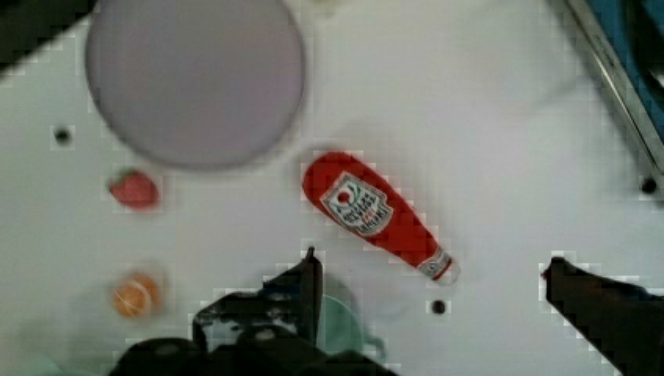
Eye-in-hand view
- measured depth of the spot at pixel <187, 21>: 49.4 cm
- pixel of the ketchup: <373, 213>
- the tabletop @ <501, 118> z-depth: 55.9 cm
